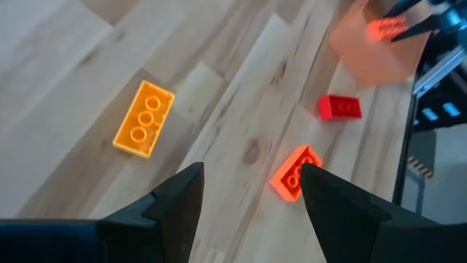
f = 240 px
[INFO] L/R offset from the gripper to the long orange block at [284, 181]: 46 millimetres right.
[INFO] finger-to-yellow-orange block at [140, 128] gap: 141 millimetres.
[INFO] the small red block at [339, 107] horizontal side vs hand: Right.
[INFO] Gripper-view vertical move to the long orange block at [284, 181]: Down.
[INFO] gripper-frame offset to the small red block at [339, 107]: 135 millimetres right; 22 millimetres down; 226 millimetres forward.
